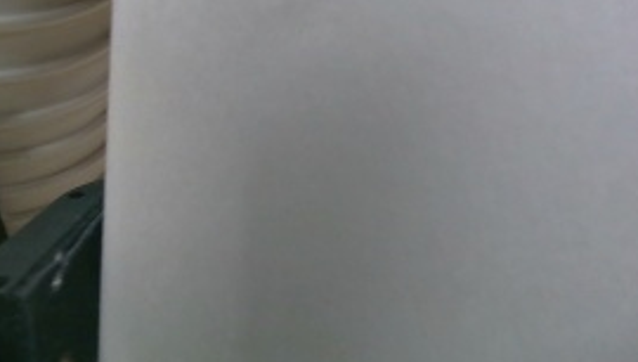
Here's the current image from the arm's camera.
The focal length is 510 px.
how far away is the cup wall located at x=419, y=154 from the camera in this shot ~5.2 centimetres
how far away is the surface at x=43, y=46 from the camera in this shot ~12.1 centimetres
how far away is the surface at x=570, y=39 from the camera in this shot ~4.9 centimetres
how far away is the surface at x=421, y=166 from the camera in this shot ~5.2 centimetres
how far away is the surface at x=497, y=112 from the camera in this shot ~5.1 centimetres
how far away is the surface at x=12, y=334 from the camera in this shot ~6.0 centimetres
